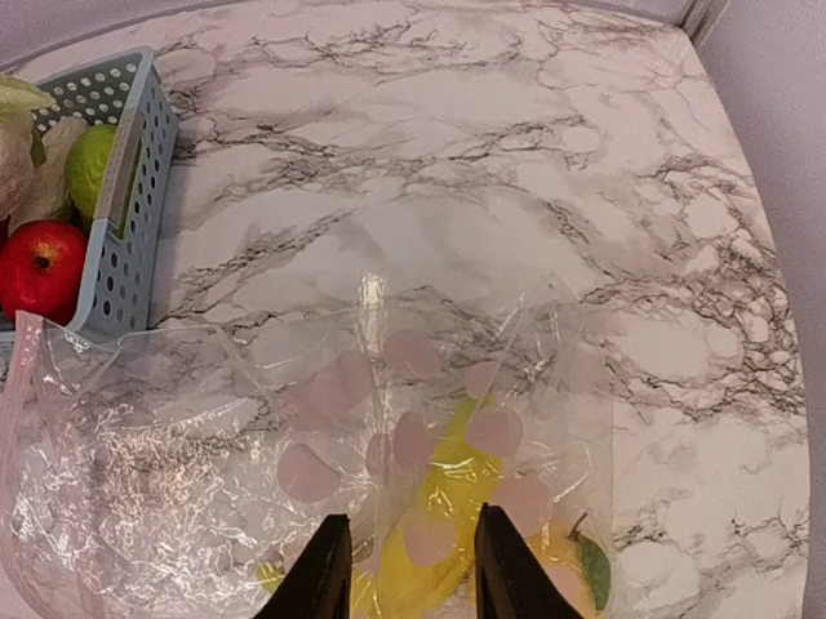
Q: To centre the bag near <195, 453> in a zoomed-in view, which direction should the image itself be dragged, left or right?
A: Right.
Q: Should a rope on the apple be pulled leftwards to centre it in the frame?
A: No.
Q: If the camera pans steadily, which direction, left or right, makes the apple drop out of view soonest?
A: Right.
Q: Gripper's trailing side when heading for the light green fruit near <92, 168>, camera view: right or left?
A: Right.
